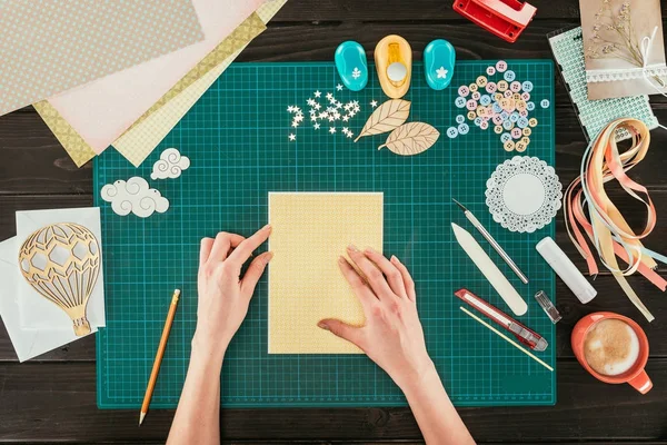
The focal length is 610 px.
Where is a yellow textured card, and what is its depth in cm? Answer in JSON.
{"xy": [316, 266], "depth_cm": 79.0}
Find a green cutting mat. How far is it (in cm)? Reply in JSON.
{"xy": [318, 164], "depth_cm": 79.0}
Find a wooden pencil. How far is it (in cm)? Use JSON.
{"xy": [159, 355], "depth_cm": 78.9}
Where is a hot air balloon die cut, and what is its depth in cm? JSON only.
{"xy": [60, 269], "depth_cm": 78.6}
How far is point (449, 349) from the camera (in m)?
0.795
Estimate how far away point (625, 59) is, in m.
0.767
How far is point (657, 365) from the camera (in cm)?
79.3
